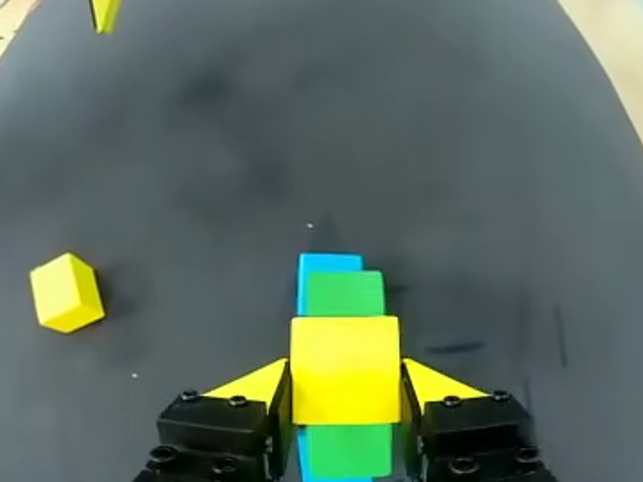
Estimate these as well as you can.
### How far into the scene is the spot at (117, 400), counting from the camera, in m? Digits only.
0.171

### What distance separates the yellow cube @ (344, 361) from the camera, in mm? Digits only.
110

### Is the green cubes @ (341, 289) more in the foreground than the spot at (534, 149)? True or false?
true

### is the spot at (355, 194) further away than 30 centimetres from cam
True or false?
false

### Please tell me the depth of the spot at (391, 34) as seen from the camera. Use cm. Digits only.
28.4

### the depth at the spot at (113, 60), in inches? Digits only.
10.2

